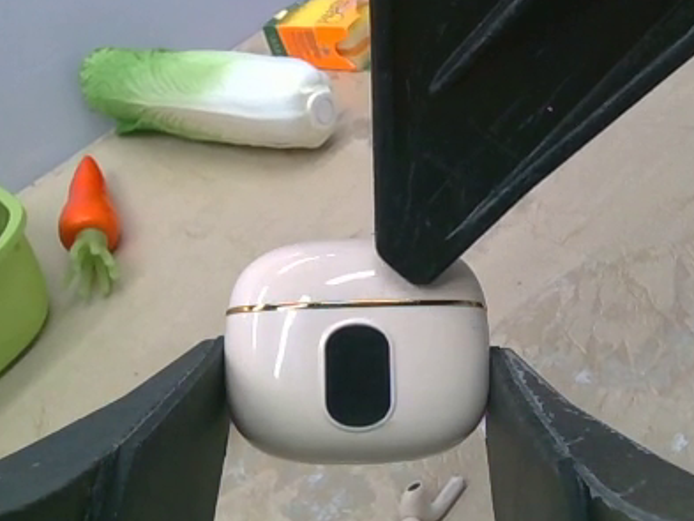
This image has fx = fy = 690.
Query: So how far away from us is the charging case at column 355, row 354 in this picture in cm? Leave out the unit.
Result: 12.8
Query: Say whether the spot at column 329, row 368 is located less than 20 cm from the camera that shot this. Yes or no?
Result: Yes
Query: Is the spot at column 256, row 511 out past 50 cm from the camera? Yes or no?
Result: No
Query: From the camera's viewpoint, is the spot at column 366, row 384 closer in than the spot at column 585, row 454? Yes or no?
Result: No
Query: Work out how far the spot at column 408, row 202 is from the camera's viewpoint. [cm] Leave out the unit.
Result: 12.4
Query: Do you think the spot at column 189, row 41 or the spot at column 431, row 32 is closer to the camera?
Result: spot at column 431, row 32
